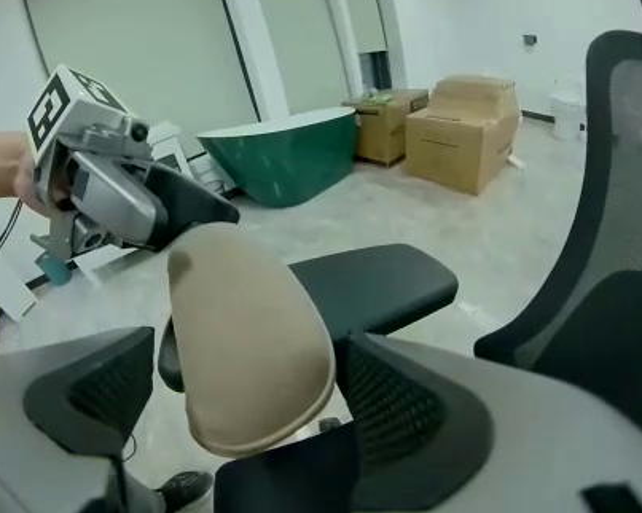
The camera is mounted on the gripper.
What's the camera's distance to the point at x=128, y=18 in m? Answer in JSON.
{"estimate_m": 0.85}
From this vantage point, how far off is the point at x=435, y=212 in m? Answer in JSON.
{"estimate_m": 1.50}
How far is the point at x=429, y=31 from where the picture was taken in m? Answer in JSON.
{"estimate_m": 2.33}
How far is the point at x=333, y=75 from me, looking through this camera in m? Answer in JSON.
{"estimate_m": 2.12}
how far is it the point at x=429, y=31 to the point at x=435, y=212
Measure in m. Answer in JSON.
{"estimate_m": 2.76}
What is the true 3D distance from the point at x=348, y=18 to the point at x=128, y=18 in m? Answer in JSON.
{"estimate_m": 2.02}
